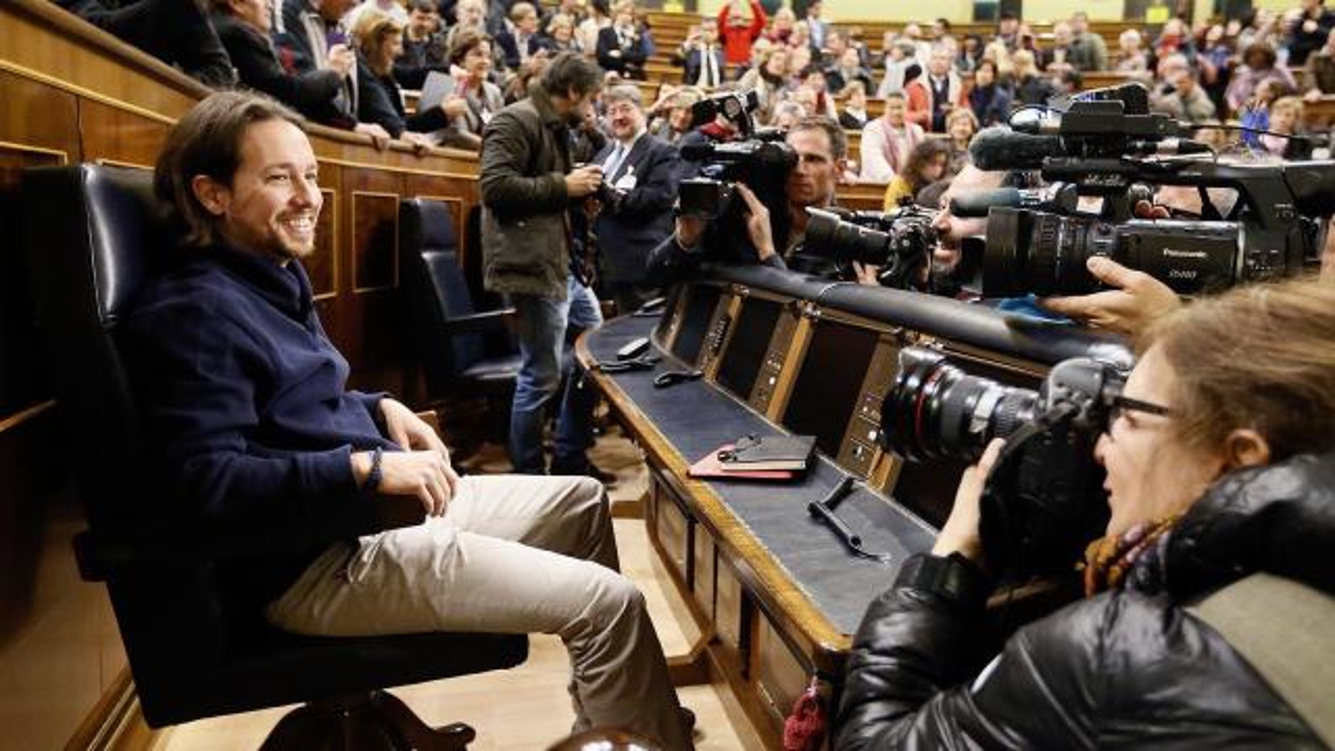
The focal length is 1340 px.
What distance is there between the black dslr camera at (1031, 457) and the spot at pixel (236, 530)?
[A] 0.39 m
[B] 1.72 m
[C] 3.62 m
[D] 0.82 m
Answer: [D]
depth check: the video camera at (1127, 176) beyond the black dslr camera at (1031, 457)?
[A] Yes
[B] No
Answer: [A]
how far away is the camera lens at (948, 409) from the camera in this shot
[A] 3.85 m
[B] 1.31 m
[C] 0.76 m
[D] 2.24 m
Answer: [B]
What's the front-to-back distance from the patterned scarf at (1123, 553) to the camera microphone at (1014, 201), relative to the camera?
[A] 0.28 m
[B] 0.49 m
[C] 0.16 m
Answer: [B]
